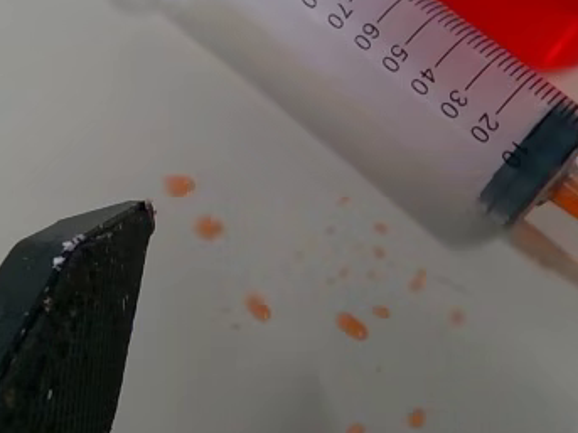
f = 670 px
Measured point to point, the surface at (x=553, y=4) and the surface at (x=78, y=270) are 163 millimeters apart.
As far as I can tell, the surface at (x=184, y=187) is 165 millimeters from the camera.
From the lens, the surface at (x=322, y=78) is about 186 millimeters away.
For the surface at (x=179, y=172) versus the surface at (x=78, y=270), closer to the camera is the surface at (x=78, y=270).
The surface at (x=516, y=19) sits 193 millimeters from the camera.
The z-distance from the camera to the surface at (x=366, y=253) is 163 millimeters.
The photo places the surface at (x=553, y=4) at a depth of 186 millimeters.
